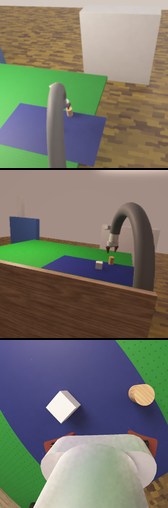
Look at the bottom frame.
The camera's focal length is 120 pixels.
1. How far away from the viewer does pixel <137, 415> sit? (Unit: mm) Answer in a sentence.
The camera is separated from pixel <137, 415> by 241 millimetres.
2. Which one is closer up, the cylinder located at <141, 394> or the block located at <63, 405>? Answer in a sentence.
Of the block located at <63, 405> and the cylinder located at <141, 394>, the one nearer the lens is the cylinder.
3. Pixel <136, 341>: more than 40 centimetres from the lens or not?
No
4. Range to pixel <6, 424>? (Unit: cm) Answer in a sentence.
The range from the camera to pixel <6, 424> is 31.3 centimetres.
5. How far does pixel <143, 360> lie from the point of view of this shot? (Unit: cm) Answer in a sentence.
From the lens, pixel <143, 360> is about 20.7 centimetres away.
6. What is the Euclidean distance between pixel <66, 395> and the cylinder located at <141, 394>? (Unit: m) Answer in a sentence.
Pixel <66, 395> and the cylinder located at <141, 394> are 0.135 metres apart.
